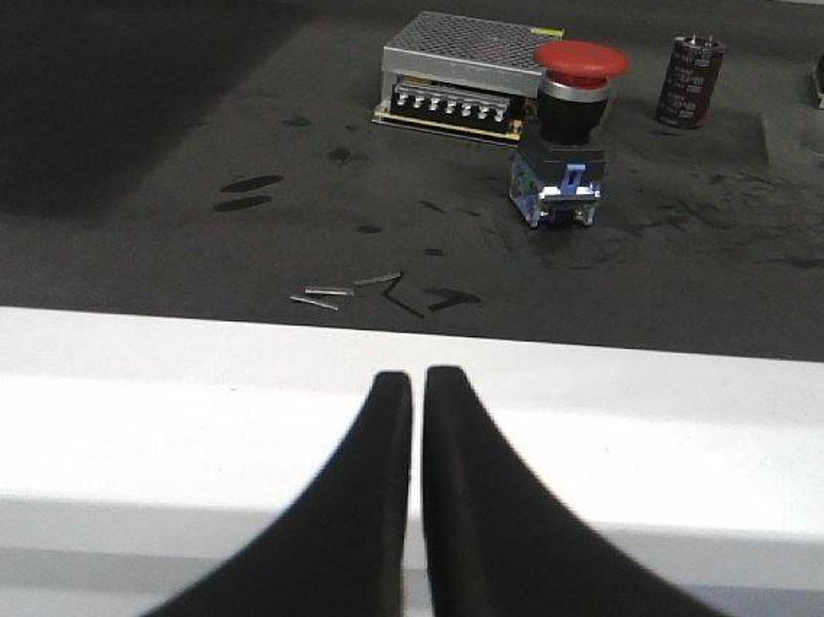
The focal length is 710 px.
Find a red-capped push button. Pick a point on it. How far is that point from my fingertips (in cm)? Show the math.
Where the fingertips would meet: at (419, 417), depth ≈ 12.0 cm
Red-capped push button: at (575, 63), depth ≈ 29.2 cm
Forward = object depth - fingertip depth = 29.2 - 12.0 = 17.2 cm
Right of the fingertips ≈ 6.4 cm
Down from the fingertips ≈ -10.2 cm
Total distance = sqrt(forward^2 + right^2 + down^2) = sqrt(17.2^2 + 6.4^2 + (-10.2)^2) = 21.0 cm
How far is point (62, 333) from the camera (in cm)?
21.0
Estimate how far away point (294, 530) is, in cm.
7.3
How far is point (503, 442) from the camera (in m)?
0.093
